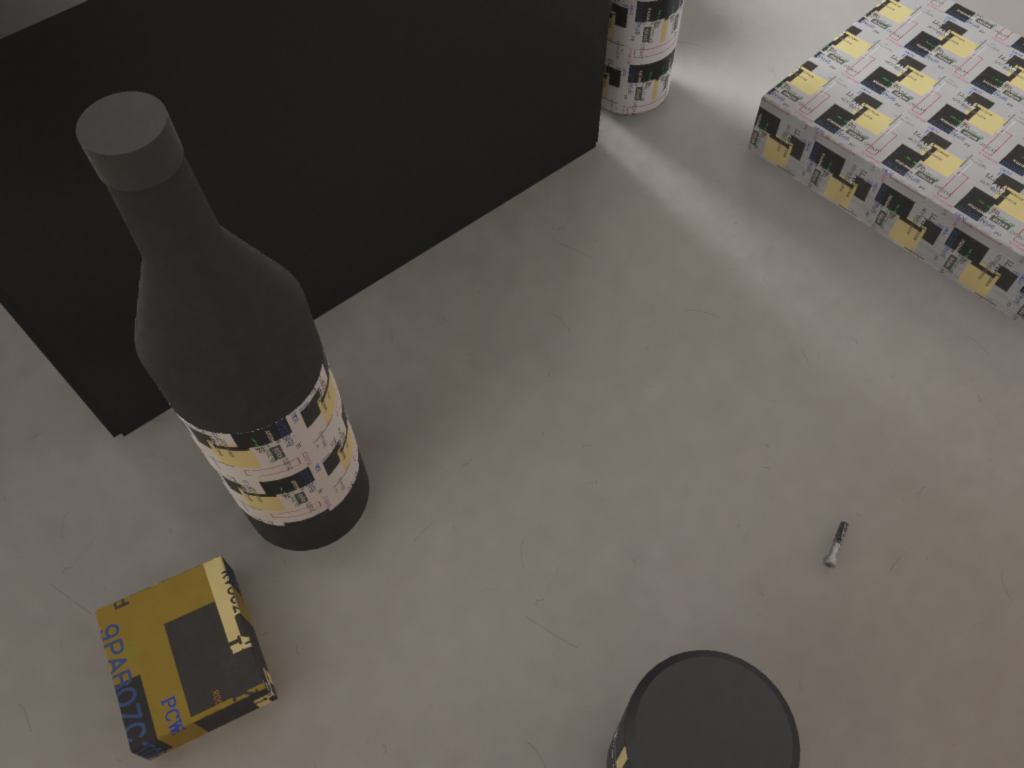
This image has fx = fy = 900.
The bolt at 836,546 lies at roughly 53 centimetres from the camera.
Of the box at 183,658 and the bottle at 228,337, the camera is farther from the box.
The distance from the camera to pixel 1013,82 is 66 centimetres.
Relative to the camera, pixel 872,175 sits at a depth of 63 centimetres.
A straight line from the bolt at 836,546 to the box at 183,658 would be 37 centimetres long.
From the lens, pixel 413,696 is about 50 centimetres away.
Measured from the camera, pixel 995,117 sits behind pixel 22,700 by 15 centimetres.
